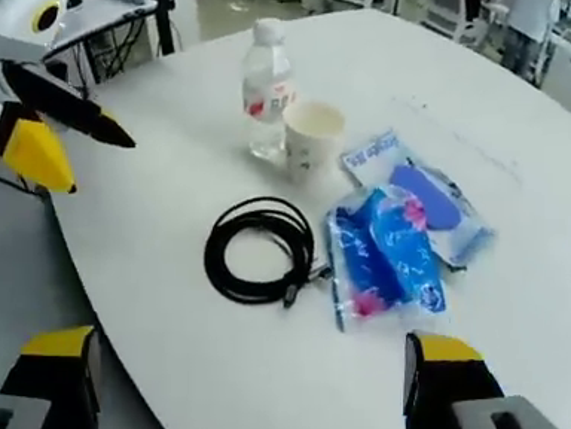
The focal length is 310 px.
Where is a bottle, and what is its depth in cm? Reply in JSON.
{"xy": [266, 84], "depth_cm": 32.7}
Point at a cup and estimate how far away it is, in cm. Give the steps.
Location: (313, 124)
Endpoints: (286, 142), (341, 142)
Span in pixels = 341 - 286 = 55 px
Actual span ≈ 5.9 cm
Depth = focal length * actual span / span in pixels = 310 * 5.9 / 55 = 33.3 cm
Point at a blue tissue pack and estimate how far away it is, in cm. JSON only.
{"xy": [381, 161], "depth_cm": 38.7}
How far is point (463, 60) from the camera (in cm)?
69.3
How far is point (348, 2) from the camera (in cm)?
244.9
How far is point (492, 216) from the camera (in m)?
0.33
